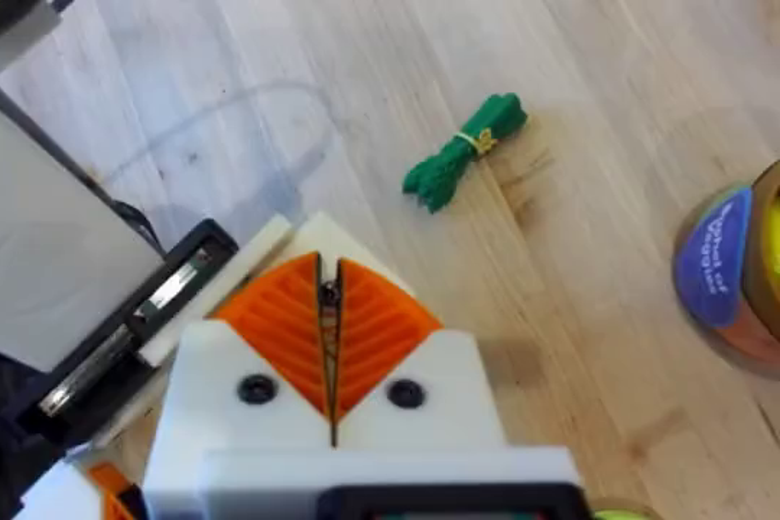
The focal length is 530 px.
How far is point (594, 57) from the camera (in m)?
0.39
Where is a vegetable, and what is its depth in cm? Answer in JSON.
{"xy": [462, 150], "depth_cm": 36.3}
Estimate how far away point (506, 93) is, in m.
0.39
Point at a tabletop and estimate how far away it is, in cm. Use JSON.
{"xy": [578, 304], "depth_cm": 36.2}
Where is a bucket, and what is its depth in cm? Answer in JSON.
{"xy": [737, 275], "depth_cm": 28.6}
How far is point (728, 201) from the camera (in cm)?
30.9
